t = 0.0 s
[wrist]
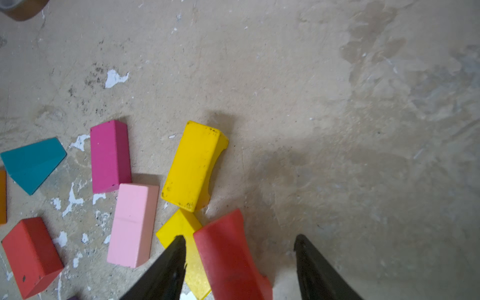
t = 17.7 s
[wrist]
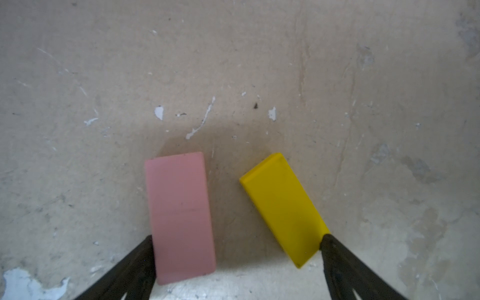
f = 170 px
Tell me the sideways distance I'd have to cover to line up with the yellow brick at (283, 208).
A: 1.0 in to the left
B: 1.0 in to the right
B
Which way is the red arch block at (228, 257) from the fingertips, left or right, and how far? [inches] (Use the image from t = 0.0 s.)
0.2 in to the left
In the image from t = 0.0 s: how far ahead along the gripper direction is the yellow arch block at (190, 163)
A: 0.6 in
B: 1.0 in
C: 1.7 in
C
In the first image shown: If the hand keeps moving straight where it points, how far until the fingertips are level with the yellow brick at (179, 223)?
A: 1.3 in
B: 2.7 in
A
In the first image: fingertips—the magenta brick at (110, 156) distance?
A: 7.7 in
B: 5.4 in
B
